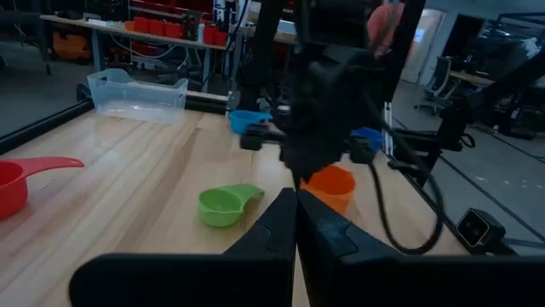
Operator: If the gripper moves right in the camera's view, relative to the red cup @ x=18, y=169 is it heading toward it or away from it?
a: away from it b: toward it
Robot: a: away from it
Operator: If this photo were flipped left-to-right, would the green cup @ x=224, y=199 be to the right or left of the red cup @ x=18, y=169?
a: right b: left
Robot: b: left
